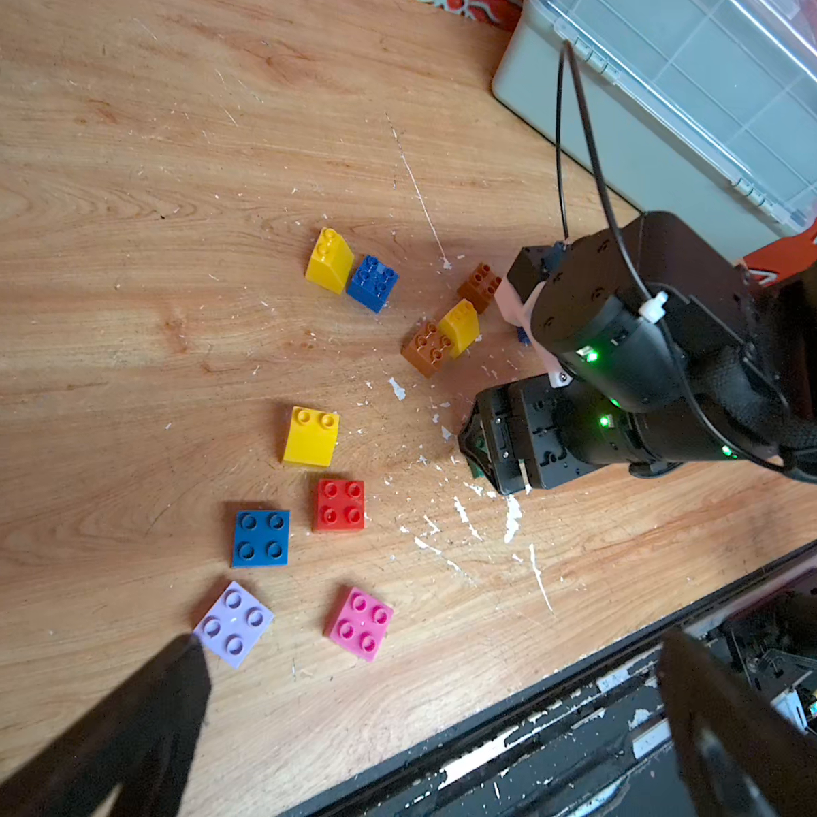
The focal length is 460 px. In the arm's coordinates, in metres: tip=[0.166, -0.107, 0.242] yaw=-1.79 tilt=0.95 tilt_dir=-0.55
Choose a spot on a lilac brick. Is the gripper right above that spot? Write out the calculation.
Lilac brick: at (235, 625)
Where the gripper would land: (277, 621)
Gap right in the image: about -0.025 m
Gap up in the image: about -0.001 m
Image right, in the arm's axes = (cos(yaw), sin(yaw)) = (cos(-1.79), sin(-1.79)) = (-0.217, -0.976)
Image up, in the arm's axes = (-sin(yaw), cos(yaw)) = (0.976, -0.217)
Move = gap right * image right + gap up * image up = -0.025 * (-0.217, -0.976) + (-0.001) * (0.976, -0.217) = (0.004, 0.025) m
Goal = tip + move = (0.166, -0.107) + (0.004, 0.025) = (0.170, -0.082) m
Distance to move = sqrt(0.004^2 + 0.025^2) = 0.025 m
Lined up (within 0.02 m)? 0.025 >= 0.02, so no
